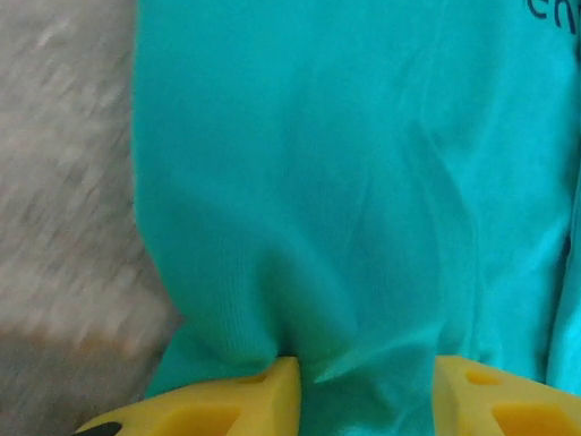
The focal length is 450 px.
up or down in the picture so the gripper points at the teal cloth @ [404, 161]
Up

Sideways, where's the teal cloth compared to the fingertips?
1.0 cm to the right

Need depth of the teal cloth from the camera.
Approx. 11.3 cm

